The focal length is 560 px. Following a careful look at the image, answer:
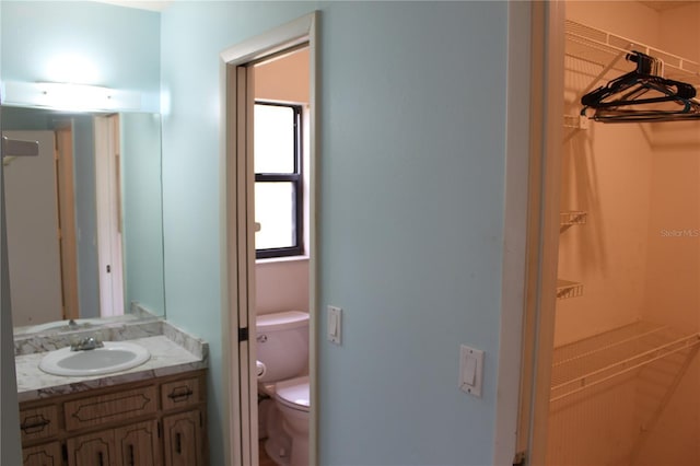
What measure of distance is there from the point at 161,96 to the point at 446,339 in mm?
2120

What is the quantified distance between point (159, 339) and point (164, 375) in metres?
0.43

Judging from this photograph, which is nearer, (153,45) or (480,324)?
(480,324)

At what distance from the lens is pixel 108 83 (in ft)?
8.94

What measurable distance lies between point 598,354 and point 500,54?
1.48 m

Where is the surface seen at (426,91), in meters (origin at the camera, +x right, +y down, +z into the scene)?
(0.19, -0.35, 1.37)

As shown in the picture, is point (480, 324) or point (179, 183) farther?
point (179, 183)

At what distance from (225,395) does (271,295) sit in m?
1.05

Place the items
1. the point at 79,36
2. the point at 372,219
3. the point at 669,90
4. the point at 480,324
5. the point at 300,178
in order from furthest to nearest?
1. the point at 300,178
2. the point at 79,36
3. the point at 669,90
4. the point at 372,219
5. the point at 480,324

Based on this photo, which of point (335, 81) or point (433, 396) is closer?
point (433, 396)

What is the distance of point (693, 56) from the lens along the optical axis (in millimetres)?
2398

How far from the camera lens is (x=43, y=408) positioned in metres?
2.18

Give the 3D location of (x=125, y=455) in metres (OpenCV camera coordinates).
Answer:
(-0.95, 0.94, 2.38)

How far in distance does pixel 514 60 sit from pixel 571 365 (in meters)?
1.31

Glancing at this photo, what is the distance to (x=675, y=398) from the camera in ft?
8.29

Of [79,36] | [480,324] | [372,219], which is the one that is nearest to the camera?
[480,324]

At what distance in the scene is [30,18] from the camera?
249 centimetres

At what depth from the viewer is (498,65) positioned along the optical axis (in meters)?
1.20

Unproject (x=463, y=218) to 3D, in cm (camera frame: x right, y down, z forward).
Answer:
(26, -3, 130)

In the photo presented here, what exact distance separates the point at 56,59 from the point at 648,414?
125 inches

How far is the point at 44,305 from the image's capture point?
2.60m

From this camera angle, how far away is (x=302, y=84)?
134 inches

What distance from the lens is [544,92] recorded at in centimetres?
117
